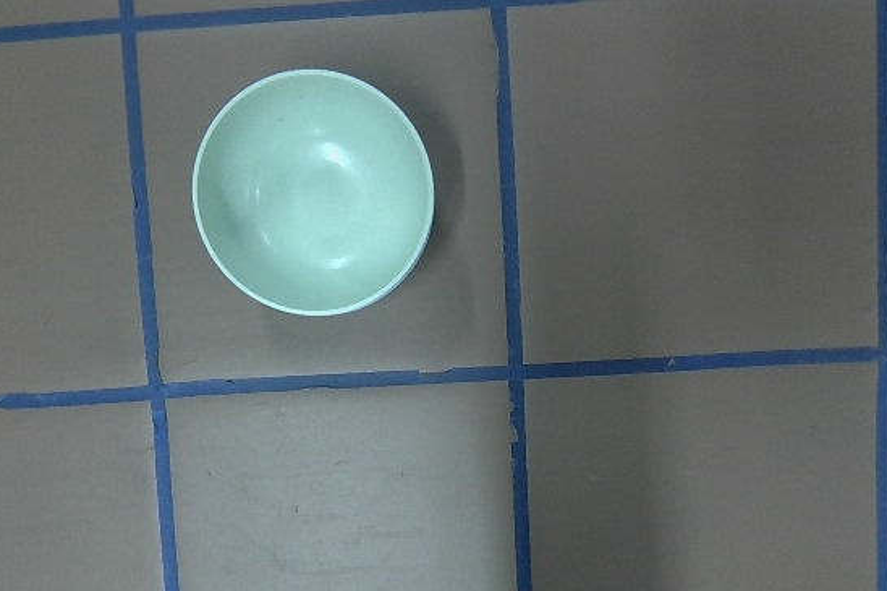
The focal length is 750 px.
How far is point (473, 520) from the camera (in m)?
0.508
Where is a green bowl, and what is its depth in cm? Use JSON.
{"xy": [311, 180], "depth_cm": 48.1}
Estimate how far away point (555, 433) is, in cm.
50.2
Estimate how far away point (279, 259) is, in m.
0.479
